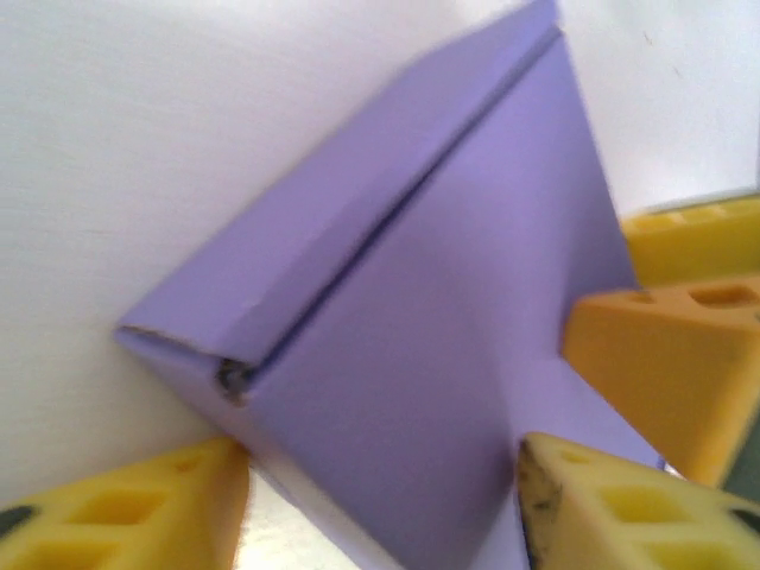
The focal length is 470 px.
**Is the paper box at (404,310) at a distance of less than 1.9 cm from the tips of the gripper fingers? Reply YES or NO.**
NO.

